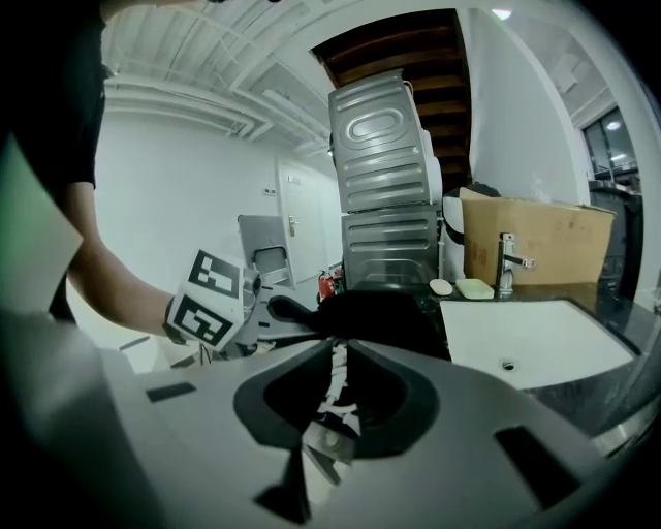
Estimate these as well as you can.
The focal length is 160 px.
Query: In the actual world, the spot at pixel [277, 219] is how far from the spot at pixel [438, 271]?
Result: Roughly 196cm.
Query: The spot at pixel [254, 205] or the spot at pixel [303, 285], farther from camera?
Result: The spot at pixel [303, 285].
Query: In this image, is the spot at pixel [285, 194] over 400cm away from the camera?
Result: No.
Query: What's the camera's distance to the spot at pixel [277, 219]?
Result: Roughly 200cm.
